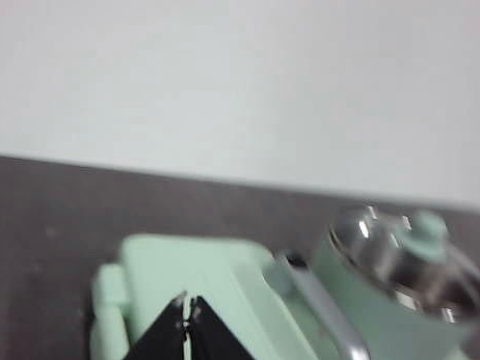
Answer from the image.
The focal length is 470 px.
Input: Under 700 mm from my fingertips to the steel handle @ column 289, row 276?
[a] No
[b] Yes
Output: [b]
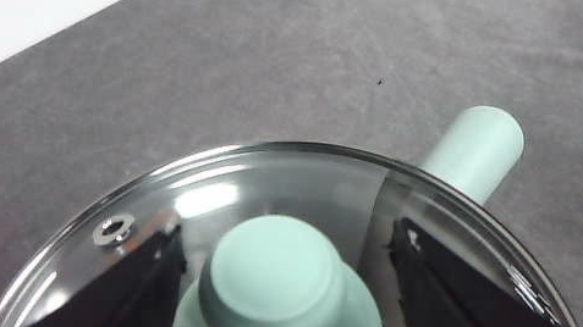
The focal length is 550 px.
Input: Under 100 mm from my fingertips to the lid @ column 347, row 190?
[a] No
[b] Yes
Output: [b]
